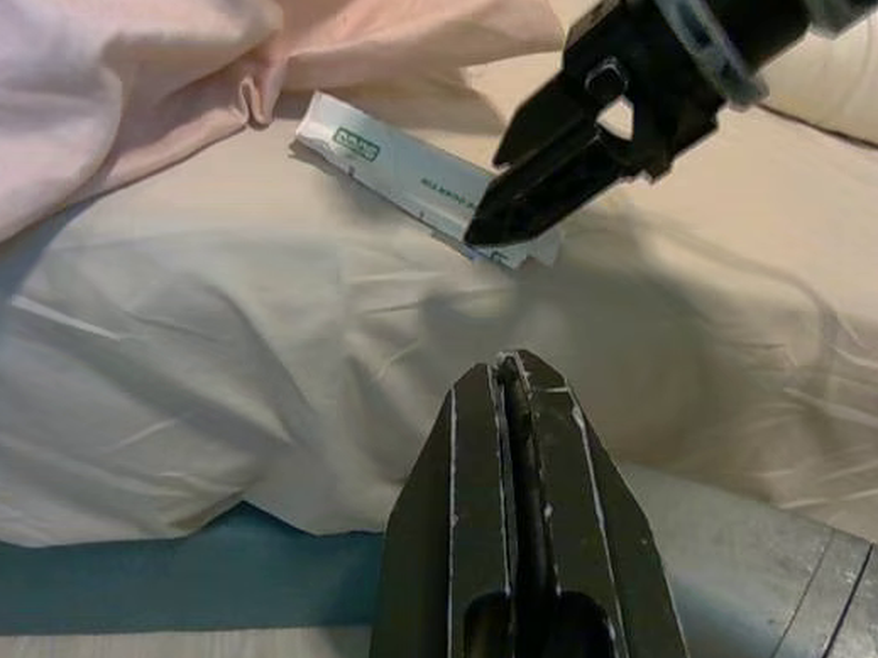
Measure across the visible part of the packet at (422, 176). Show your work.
Actual size ≈ 15.7 cm
Edge pixels: (310, 103), (552, 262)
Size in the image = √((552 − 310)² + (262 − 103)²) = 290 px
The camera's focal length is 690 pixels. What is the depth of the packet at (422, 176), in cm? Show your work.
Distance = focal length × actual size / size in the image = 690 × 15.7 / 290 = 37.4 cm
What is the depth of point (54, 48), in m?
0.28
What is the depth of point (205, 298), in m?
0.32
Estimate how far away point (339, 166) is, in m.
0.36
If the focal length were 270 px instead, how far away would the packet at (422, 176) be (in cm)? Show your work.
Distance = focal length × actual size / size in the image = 270 × 15.7 / 290 = 14.6 cm
